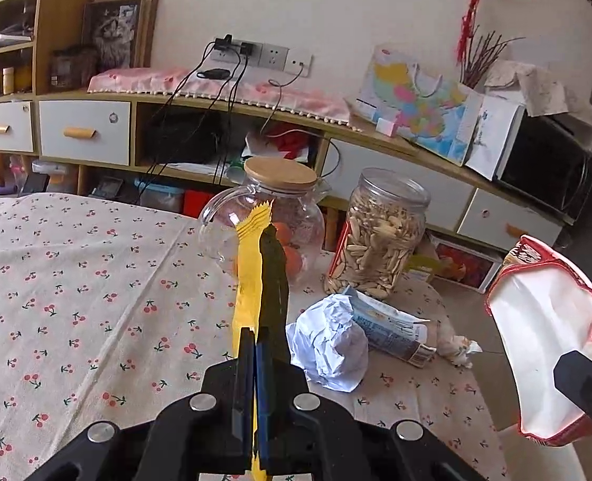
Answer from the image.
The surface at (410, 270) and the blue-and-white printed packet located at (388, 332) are 0.692 m apart.
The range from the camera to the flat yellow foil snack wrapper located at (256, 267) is 0.131 m.
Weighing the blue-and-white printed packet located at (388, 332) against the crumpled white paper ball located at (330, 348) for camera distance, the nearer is the crumpled white paper ball.
